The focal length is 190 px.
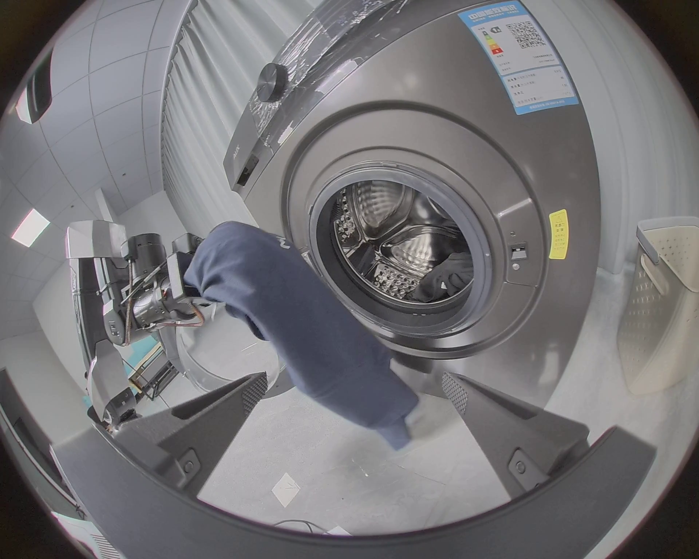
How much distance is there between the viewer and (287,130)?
0.225 meters

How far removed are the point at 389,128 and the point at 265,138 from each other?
0.209 m

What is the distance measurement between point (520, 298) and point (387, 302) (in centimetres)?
28.7

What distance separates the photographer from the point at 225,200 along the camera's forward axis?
4.884 ft

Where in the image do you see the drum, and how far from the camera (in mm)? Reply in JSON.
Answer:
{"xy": [400, 247], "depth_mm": 622}

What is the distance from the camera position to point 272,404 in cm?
77.9

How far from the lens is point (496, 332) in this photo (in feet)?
0.804

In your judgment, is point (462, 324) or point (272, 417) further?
point (272, 417)

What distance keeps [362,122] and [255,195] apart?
0.964 ft

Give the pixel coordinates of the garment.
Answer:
(305, 328)

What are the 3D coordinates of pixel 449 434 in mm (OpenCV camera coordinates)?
(262, 410, 373)

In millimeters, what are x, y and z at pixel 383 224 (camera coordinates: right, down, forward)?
(106, -176, 588)

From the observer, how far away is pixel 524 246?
162 millimetres

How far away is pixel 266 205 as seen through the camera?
1.213ft

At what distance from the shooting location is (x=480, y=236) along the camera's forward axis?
0.186m

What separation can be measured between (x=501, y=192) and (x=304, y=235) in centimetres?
33.8

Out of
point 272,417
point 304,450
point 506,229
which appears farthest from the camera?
point 272,417

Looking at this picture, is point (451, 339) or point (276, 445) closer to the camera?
point (451, 339)

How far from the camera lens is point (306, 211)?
332 mm
